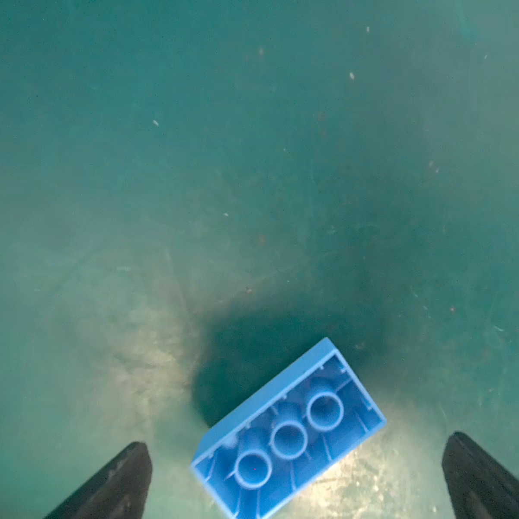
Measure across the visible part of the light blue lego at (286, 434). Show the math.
Actual span ≈ 6.4 cm
Endpoints: (211, 495), (357, 378)
Span in pixels = √((357 − 211)² + (495 − 378)²) = 187 px
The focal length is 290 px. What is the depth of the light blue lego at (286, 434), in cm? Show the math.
Depth = focal length × actual span ÷ span in pixels = 290 × 6.4 ÷ 187 = 9.9 cm
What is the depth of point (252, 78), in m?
0.116
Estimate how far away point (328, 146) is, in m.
0.119
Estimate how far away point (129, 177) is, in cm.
11.6
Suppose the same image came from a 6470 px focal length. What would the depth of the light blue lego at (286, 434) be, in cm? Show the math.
Depth = focal length × actual span ÷ span in pixels = 6470 × 6.4 ÷ 187 = 221.4 cm
